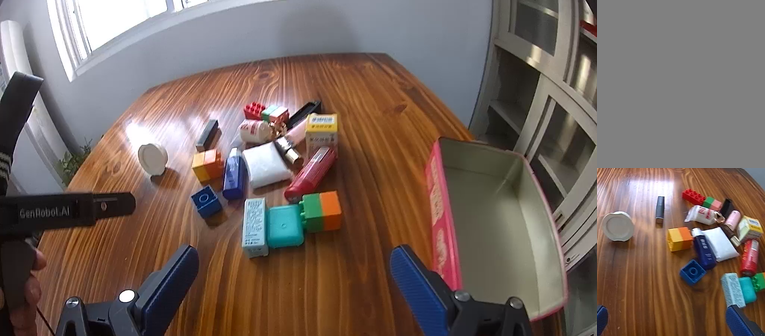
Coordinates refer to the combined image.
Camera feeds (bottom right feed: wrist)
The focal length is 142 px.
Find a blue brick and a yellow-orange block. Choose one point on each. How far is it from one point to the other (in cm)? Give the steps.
Blue brick: at (693, 271), depth ~ 24.0 cm
Yellow-orange block: at (679, 238), depth ~ 25.1 cm
Difference in the image plane ~ 6.2 cm
Depth difference = 25.1 - 24.0 = 1.1 cm
Distance = sqrt(difference in the image plane**2 + depth difference**2) = sqrt(6.2**2 + 1.1**2) = 6.3 cm
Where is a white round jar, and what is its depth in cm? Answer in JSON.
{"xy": [618, 226], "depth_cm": 25.4}
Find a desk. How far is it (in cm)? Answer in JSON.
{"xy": [622, 296], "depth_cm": 22.5}
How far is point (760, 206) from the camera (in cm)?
41.0
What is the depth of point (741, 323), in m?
0.081
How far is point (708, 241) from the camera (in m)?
0.277
